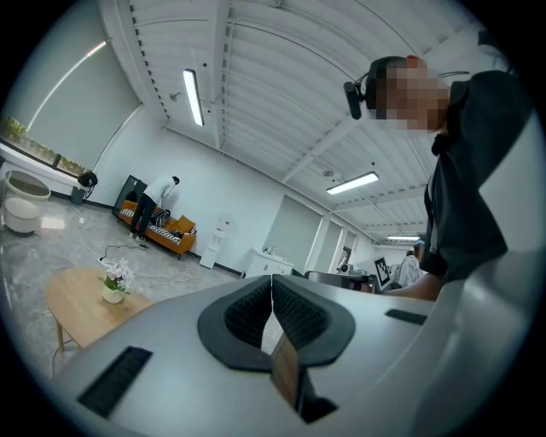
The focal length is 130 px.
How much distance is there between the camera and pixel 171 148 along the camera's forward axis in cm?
273.6

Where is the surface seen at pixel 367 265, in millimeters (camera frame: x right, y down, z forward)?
(187, 100, 203)

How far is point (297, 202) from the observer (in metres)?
3.79

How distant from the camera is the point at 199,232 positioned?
2.85 metres

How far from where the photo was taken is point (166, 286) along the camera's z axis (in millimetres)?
1241

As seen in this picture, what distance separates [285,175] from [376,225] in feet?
12.10

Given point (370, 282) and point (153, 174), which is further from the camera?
point (153, 174)

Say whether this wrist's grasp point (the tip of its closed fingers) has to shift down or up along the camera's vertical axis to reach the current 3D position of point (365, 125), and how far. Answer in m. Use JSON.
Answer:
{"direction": "up", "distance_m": 1.240}

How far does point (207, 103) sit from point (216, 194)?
2.01 m

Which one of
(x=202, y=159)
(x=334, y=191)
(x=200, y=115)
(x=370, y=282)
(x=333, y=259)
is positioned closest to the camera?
(x=370, y=282)

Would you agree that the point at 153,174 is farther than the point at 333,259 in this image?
No

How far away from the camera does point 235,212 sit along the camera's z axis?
316.1 cm

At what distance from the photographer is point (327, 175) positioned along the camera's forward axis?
2.18 m

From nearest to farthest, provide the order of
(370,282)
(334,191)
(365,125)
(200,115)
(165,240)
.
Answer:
1. (370,282)
2. (365,125)
3. (200,115)
4. (165,240)
5. (334,191)

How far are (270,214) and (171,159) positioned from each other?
307.0 cm

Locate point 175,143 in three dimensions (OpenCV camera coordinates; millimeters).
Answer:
(-2601, -1922, 2780)

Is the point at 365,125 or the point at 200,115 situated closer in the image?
the point at 365,125

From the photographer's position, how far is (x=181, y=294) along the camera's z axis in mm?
1263

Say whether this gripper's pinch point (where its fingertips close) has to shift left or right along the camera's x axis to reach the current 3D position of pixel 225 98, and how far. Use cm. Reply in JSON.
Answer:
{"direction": "left", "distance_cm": 76.3}

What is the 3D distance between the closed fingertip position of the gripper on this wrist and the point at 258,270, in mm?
2894

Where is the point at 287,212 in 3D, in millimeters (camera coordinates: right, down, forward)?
(502, -54, 3656)

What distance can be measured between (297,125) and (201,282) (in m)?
3.02

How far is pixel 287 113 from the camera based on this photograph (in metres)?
1.65

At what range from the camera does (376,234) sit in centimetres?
426.2

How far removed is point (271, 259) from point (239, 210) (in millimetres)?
1437

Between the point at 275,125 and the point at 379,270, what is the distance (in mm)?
2425

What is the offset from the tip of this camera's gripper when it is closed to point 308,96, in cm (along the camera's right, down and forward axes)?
(48.3, -157.0, 117.1)
